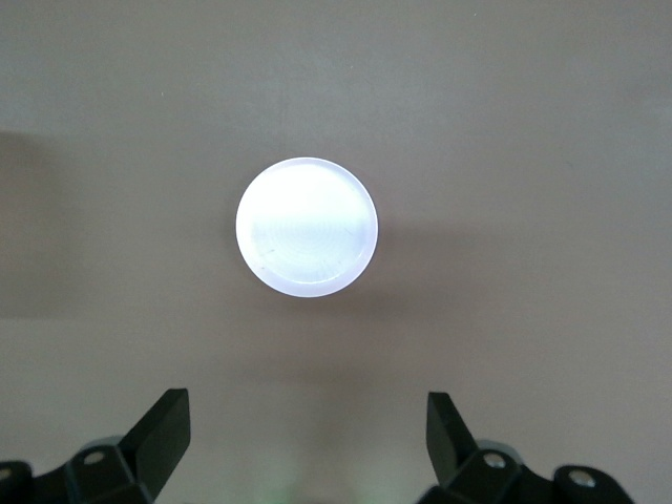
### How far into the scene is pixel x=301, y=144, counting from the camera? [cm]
roughly 52.4 cm

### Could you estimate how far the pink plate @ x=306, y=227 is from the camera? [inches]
roughly 21.5 in

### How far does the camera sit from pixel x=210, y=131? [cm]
roughly 52.2 cm

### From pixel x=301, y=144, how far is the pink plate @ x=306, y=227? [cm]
roughly 10.8 cm

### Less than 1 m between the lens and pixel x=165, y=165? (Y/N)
Y

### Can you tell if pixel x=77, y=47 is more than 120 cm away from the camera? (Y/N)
N

